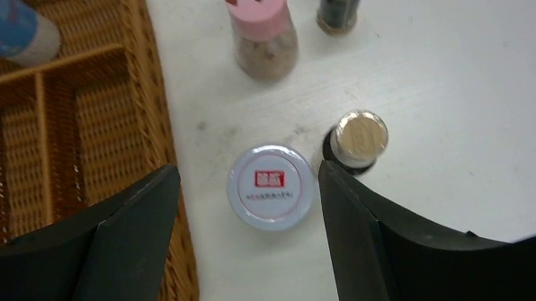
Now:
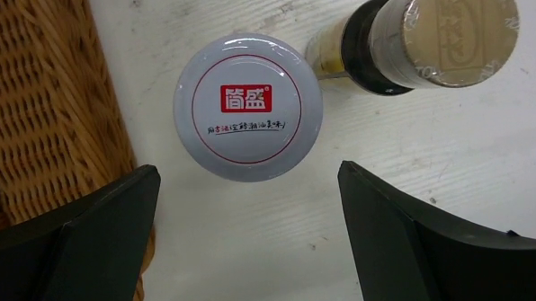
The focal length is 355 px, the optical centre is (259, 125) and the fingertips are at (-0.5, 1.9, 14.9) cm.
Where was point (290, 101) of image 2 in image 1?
[295, 181]
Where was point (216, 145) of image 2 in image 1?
[251, 206]
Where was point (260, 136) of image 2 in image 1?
[277, 201]
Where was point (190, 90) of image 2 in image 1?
[237, 174]
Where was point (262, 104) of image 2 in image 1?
[278, 182]
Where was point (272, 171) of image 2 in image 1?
[285, 224]
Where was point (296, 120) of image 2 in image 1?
[298, 192]
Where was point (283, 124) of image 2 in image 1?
[291, 194]
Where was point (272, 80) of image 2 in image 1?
[285, 168]
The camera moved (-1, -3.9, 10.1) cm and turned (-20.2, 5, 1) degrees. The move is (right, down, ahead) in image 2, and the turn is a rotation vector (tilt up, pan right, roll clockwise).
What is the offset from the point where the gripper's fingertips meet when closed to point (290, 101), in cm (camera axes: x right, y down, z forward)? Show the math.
Match in image 1: (295, 181)
Lens distortion: small
With the camera's turn undone = (295, 181) rotated by (20.2, -5, -1) degrees = (264, 54)
Shift in y = 54 − 101 = -47 px
Pixels from centre = 54 − 125 = -71 px
Depth = (focal length × move down − pixels from centre × move ahead) / shift = (355 × (-3.9) − (-71) × 10.1) / (-47) = (-1384.5 − (-717.1)) / (-47) = -667.4 / (-47) = 14.2 cm
Right of the camera = (x − centre x) × depth / focal length = (290 − 259) × 14.2 / 355 = 1.2 cm
Down from the camera = (y − centre y) × depth / focal length = (101 − 125) × 14.2 / 355 = -1.0 cm
From the fingertips = (right, down, depth) − fingertips = (1.2, -1.0, 14.2) − (-0.5, 1.9, 14.9) = (1.7, -2.9, -0.7) cm
Between the fingers? no
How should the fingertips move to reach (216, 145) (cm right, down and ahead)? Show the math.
Match in image 1: (251, 206)
Lens distortion: small
With the camera's turn undone = (251, 206) rotated by (20.2, -5, -1) degrees = (220, 80)
Shift in y = 80 − 145 = -65 px
Pixels from centre = 80 − 125 = -45 px
Depth = (focal length × move down − pixels from centre × move ahead) / shift = (355 × (-3.9) − (-45) × 10.1) / (-65) = (-1384.5 − (-454.5)) / (-65) = -930 / (-65) = 14.3 cm
Right of the camera = (x − centre x) × depth / focal length = (216 − 259) × 14.3 / 355 = -1.7 cm
Down from the camera = (y − centre y) × depth / focal length = (145 − 125) × 14.3 / 355 = 0.8 cm
From the fingertips = (right, down, depth) − fingertips = (-1.7, 0.8, 14.3) − (-0.5, 1.9, 14.9) = (-1.2, -1.1, -0.6) cm
Between the fingers? maybe
